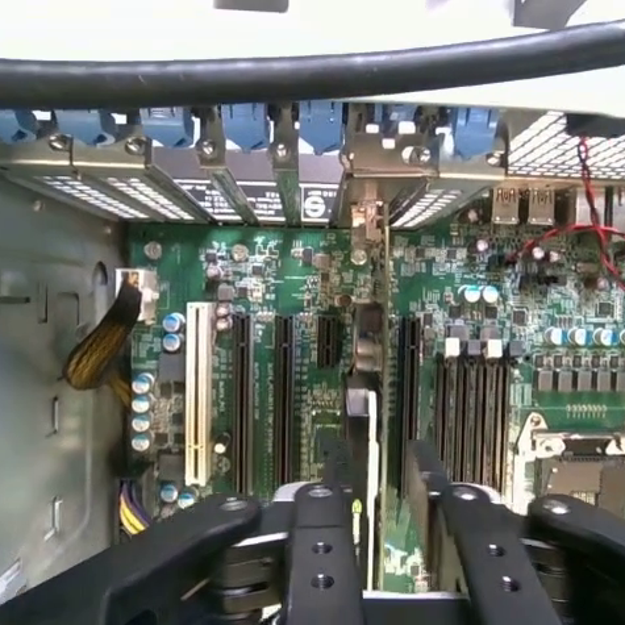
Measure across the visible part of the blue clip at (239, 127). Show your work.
Actual size ≈ 1.1 cm
Opposite edges: (224, 129), (268, 124)
Size in pixels = √((268 − 224)² + (129 − 124)²) = 44 px
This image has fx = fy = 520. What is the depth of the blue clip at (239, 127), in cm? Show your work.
Distance = focal length × actual size / size in pixels = 520 × 1.1 / 44 = 13.0 cm
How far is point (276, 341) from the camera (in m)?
0.250
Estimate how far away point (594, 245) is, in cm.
26.4
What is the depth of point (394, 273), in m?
0.259
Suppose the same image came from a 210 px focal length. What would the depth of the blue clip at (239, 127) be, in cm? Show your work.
Distance = focal length × actual size / size in pixels = 210 × 1.1 / 44 = 5.3 cm
